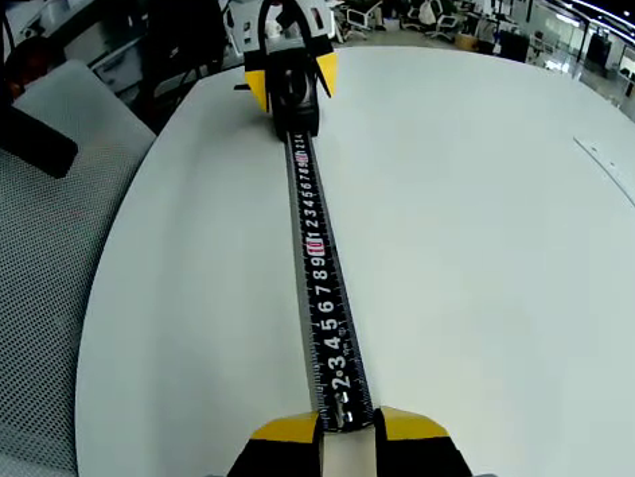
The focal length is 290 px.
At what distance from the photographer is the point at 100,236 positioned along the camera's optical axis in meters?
0.251

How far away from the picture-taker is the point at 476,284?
0.152 m

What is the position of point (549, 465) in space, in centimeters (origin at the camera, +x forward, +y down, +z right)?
(7.5, 11.5, 12.2)

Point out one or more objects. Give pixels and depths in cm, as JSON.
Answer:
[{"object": "blade", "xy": [324, 313], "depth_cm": 13.9}]

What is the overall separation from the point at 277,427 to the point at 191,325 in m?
0.099

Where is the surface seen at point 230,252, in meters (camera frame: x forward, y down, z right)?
(0.190, 0.009, -0.060)

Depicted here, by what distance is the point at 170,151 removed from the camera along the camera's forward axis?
0.310m

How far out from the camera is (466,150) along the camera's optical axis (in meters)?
0.242

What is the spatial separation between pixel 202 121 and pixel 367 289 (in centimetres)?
32.9

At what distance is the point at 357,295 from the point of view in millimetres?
158

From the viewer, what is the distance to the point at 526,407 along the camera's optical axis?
10.1 centimetres

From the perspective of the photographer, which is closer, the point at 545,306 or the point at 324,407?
the point at 324,407

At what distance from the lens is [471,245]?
17.1cm

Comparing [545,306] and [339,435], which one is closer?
[339,435]

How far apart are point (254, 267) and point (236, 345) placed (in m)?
0.052

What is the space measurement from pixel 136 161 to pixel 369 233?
1.103 ft

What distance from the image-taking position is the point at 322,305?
0.465 ft
